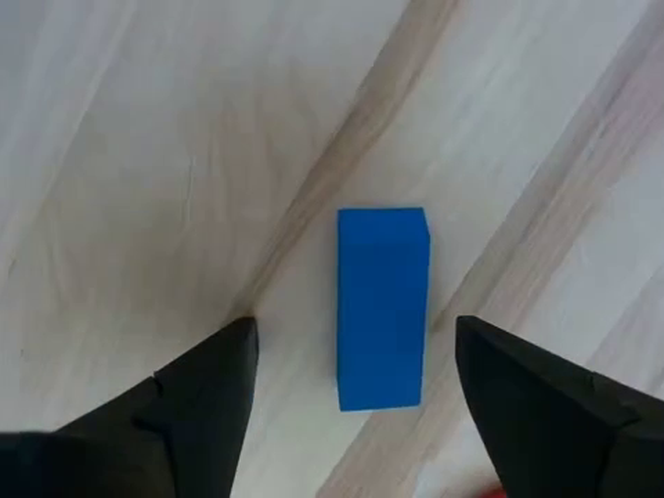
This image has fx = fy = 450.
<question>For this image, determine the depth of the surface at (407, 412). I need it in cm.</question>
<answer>I'd estimate 12.3 centimetres.</answer>
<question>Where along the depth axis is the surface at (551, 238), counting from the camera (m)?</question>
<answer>Estimated at 0.115 metres.</answer>
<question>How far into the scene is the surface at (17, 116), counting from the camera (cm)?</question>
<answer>8.7 centimetres, roughly.</answer>
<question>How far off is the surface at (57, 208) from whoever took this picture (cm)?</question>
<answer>I'd estimate 9.3 centimetres.</answer>
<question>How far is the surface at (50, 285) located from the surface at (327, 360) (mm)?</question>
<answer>Around 68 millimetres.</answer>
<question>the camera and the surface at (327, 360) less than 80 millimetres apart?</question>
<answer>no</answer>
